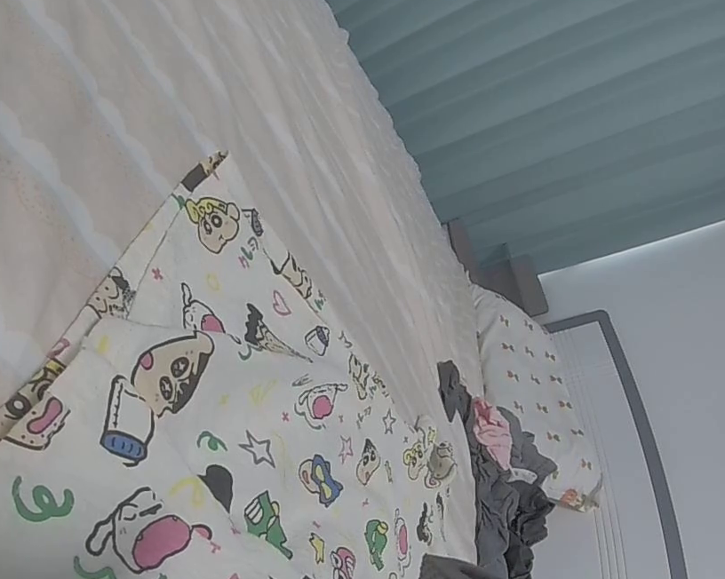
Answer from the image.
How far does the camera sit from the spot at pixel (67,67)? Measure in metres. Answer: The distance between the lens and the spot at pixel (67,67) is 0.209 metres.
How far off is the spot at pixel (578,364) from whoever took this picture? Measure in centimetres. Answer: In this image, the depth of the spot at pixel (578,364) is roughly 160.4 centimetres.
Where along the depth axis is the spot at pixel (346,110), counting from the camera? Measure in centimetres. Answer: The range from the camera to the spot at pixel (346,110) is 76.9 centimetres.
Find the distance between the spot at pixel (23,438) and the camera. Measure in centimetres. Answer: The depth of the spot at pixel (23,438) is 11.3 centimetres.
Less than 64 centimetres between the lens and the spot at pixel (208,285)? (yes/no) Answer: yes
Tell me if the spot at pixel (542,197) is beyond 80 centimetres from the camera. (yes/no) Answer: yes
